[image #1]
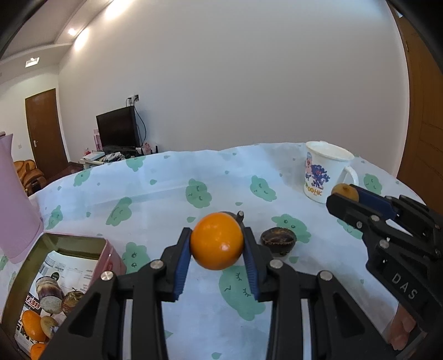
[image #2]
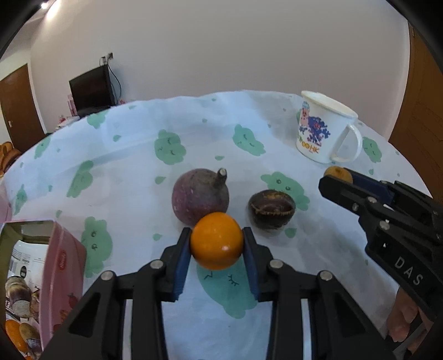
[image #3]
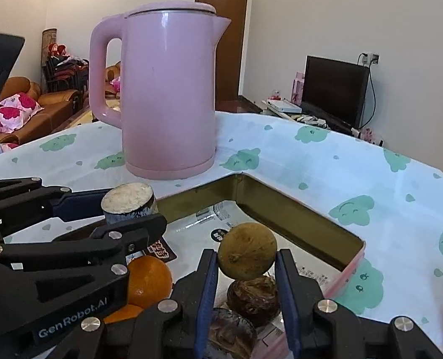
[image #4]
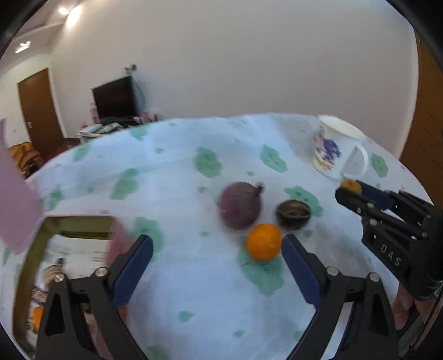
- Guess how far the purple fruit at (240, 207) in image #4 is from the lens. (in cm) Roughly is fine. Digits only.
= 17
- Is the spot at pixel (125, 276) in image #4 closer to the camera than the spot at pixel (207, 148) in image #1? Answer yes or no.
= Yes
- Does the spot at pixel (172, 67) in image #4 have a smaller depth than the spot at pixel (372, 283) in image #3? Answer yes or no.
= No
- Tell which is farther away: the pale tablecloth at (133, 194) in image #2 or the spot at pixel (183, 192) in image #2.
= pale tablecloth at (133, 194) in image #2
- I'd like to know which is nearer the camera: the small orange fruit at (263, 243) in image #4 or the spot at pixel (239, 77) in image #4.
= small orange fruit at (263, 243) in image #4
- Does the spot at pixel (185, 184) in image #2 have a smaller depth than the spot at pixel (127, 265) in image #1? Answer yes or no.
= Yes
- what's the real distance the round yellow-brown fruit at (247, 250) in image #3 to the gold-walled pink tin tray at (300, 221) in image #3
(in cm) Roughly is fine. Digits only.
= 13
